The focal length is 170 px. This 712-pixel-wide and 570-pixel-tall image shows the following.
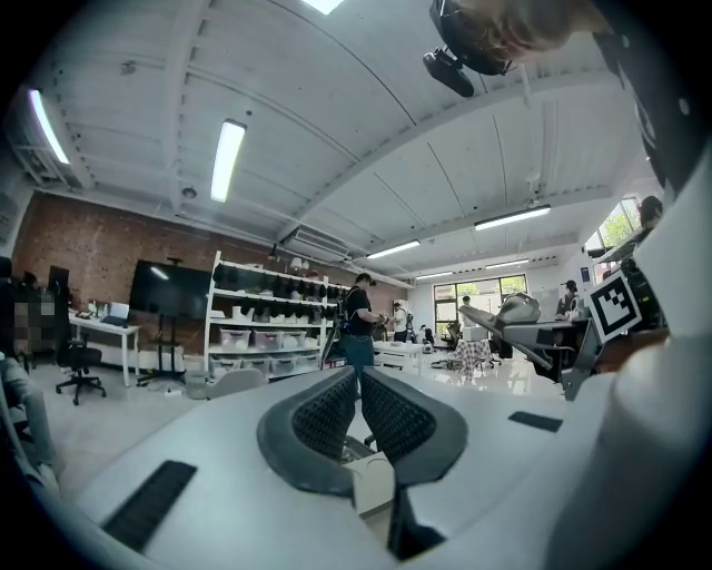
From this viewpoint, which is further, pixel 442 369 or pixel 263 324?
pixel 442 369

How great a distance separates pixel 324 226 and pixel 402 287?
415.4 centimetres

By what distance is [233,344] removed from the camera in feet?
6.523

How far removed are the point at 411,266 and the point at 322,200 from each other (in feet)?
12.090

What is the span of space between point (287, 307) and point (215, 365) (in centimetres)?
142.2

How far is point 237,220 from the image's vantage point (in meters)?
2.725

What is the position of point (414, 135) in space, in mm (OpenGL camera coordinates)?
(521, 1360, -1190)

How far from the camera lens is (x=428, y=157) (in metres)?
1.545

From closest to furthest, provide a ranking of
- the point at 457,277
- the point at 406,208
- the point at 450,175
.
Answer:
1. the point at 450,175
2. the point at 406,208
3. the point at 457,277

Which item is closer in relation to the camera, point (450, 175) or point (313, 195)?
point (450, 175)

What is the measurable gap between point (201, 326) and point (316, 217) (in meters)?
2.642

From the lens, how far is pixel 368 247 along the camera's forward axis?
4.078 m

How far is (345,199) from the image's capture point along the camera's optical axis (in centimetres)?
237.2

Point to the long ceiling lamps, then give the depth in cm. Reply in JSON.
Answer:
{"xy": [227, 159], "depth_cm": 111.2}

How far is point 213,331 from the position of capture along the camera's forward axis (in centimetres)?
215.3

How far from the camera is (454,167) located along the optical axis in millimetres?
1617

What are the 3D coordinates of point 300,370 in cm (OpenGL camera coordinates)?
(-97.4, -149.2, -265.9)

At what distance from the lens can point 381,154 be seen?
1453 mm
